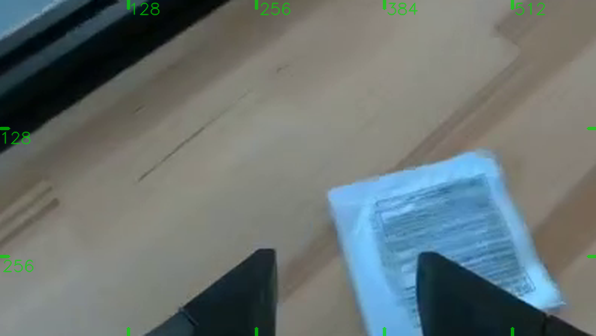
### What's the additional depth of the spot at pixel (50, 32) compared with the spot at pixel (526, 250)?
Around 3.5 centimetres

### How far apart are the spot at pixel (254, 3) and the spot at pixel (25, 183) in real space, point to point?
Around 10.8 centimetres

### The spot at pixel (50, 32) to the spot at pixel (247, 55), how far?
Around 7.1 centimetres

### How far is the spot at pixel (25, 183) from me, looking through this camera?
Around 17.1 centimetres

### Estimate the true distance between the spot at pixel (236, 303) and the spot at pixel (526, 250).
Around 10.6 centimetres

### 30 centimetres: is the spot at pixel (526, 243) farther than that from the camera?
No

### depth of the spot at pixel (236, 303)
Around 7.7 centimetres

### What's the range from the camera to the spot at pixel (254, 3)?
Around 19.6 centimetres

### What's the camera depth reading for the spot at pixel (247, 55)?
Around 18.7 centimetres

